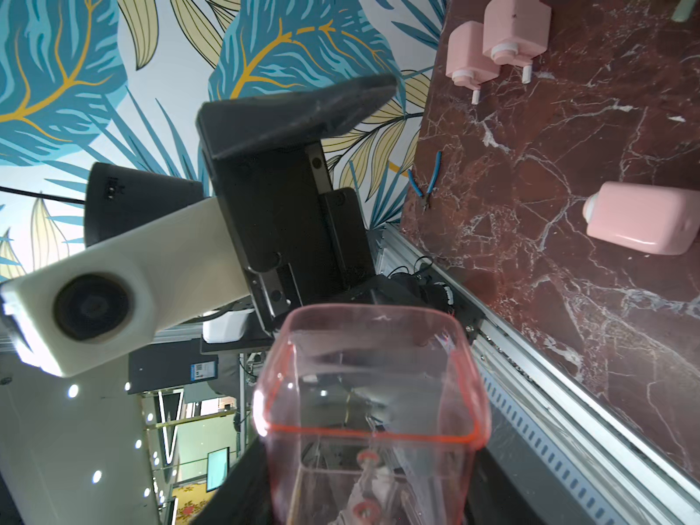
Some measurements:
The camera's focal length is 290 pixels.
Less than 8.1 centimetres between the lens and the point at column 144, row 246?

no

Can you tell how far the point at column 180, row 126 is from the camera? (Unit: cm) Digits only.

60.3

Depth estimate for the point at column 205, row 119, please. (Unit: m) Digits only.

0.118

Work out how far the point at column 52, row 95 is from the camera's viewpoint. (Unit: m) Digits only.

0.529

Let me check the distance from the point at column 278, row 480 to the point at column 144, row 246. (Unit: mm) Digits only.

97

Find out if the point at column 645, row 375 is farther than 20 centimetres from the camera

yes

